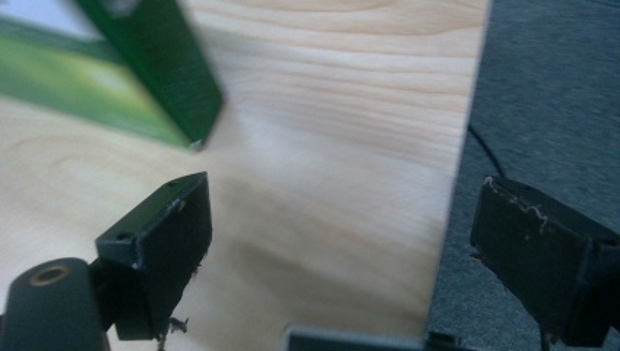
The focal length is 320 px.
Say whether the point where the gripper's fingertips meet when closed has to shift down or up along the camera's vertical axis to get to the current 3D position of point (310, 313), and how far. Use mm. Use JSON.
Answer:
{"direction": "down", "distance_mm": 37}

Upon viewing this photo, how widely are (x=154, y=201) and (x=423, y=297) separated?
84 mm

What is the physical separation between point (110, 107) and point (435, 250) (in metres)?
0.12

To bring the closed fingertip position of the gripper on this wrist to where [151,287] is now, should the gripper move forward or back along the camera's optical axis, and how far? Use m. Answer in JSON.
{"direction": "back", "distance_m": 0.048}

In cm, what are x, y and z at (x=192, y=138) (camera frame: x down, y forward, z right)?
(-1.3, 11.4, -4.2)

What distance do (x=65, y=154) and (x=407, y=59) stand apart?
0.478 ft

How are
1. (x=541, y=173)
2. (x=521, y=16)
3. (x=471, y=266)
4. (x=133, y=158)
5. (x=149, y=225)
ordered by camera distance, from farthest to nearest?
1. (x=521, y=16)
2. (x=541, y=173)
3. (x=471, y=266)
4. (x=133, y=158)
5. (x=149, y=225)

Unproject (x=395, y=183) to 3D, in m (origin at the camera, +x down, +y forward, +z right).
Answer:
(0.003, 0.116, 0.031)

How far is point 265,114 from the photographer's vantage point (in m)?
0.13

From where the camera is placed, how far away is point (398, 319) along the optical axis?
9.9cm

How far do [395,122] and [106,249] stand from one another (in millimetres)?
104

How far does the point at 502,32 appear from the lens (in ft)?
3.22

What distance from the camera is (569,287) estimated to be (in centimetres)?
6.2

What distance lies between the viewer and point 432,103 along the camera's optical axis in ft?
0.42

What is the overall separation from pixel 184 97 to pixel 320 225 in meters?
0.06

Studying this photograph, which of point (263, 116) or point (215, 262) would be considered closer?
point (215, 262)

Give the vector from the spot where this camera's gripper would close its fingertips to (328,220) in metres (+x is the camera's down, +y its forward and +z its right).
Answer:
(0.009, -0.001, -0.002)

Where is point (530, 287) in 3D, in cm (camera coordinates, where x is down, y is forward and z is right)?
(2.6, 7.2, 5.0)

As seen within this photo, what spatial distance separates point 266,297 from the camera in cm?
10.2

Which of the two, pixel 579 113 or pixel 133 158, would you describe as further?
pixel 579 113

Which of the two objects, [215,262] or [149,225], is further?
[215,262]

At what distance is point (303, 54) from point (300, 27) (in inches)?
0.65

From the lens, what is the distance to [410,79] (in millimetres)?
133

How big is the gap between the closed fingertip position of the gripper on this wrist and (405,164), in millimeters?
30

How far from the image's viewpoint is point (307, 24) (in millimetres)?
147

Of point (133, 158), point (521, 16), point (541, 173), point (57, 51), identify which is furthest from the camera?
point (521, 16)

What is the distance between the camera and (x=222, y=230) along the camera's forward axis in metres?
0.11
